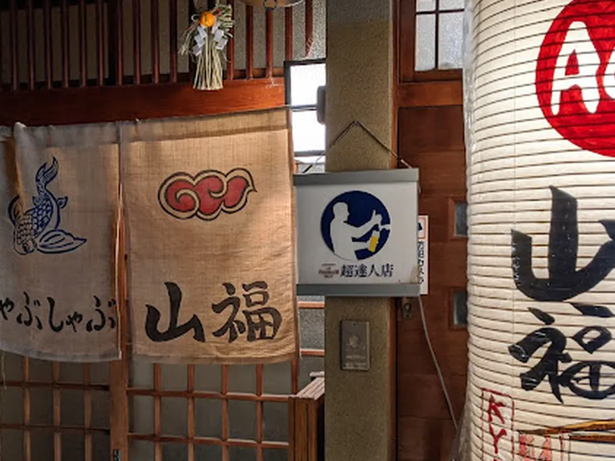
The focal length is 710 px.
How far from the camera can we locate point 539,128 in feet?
7.07

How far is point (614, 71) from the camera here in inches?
81.9

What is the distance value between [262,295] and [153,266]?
0.61 metres

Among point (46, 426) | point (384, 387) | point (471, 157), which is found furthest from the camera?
point (46, 426)

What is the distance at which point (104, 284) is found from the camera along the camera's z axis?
12.4 feet

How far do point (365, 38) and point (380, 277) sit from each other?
44.7 inches

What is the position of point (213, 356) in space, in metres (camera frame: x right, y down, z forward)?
(-0.48, 0.65, 3.63)

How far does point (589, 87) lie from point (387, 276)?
1485 millimetres

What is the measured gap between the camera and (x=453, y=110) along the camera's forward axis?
11.3ft

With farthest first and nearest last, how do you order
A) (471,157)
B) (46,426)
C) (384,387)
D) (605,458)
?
(46,426) > (384,387) > (471,157) > (605,458)

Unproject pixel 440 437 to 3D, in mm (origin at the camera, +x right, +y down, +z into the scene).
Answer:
(651, 1016, 3442)

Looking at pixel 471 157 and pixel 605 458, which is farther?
pixel 471 157

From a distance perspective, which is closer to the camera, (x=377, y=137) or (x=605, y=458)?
(x=605, y=458)

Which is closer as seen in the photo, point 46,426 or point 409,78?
point 409,78

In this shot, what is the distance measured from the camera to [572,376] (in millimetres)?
2063

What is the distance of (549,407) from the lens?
210cm

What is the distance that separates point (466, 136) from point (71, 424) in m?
3.22

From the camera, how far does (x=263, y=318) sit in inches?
140

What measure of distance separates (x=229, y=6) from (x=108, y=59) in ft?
2.77

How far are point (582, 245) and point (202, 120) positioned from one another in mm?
2181

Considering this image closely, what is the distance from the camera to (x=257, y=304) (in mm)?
3577

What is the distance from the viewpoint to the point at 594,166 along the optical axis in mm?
2083

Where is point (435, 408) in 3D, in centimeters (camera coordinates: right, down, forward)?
(63, 87, 345)
